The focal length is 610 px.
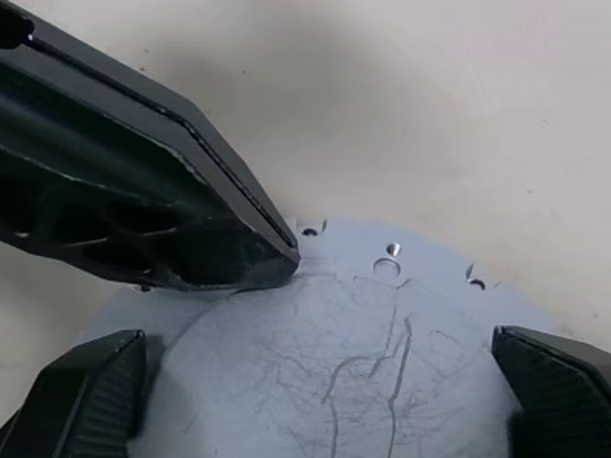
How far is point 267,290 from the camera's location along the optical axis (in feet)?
0.337

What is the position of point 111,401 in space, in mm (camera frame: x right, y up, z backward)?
(-25, -23, -77)

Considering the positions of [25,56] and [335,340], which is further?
[335,340]

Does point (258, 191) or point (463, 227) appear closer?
point (258, 191)

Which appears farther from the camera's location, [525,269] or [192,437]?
[525,269]

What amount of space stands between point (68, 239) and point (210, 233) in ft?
0.068

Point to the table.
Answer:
(502,50)

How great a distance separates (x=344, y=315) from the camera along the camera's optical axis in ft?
0.328

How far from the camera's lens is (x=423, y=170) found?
0.173m

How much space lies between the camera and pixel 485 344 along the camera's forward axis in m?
0.099

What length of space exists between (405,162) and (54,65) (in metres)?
0.113

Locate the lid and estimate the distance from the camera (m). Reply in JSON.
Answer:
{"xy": [355, 437], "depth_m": 0.086}

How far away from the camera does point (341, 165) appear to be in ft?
0.552

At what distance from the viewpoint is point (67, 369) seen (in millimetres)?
74

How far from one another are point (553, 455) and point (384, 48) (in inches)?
5.86

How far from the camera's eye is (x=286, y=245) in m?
0.101

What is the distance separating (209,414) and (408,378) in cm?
3.0

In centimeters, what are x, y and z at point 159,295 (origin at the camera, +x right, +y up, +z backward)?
(-2.5, -1.2, -10.5)

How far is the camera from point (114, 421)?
78 millimetres
